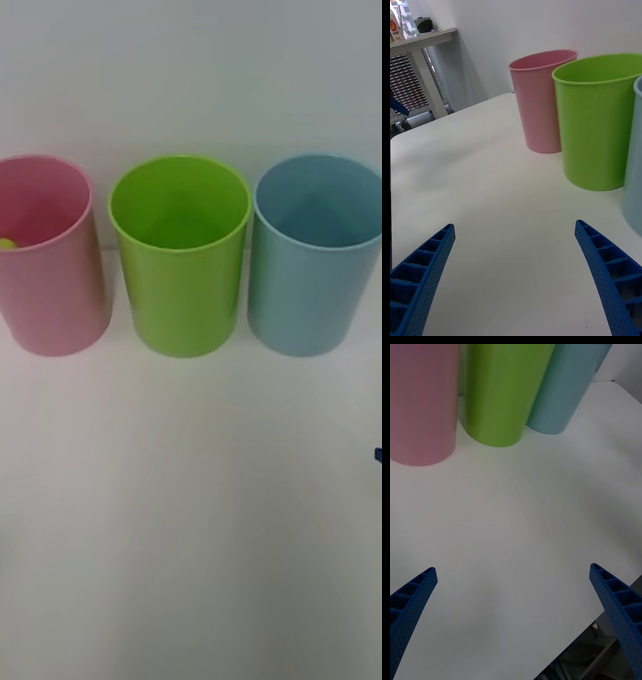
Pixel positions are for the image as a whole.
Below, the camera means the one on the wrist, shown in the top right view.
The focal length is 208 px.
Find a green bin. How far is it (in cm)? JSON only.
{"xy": [597, 121], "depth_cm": 33.2}
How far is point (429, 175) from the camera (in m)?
0.598
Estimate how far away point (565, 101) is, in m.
0.347
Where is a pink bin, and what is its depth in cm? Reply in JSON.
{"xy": [542, 100], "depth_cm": 46.2}
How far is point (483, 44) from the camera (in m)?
1.095
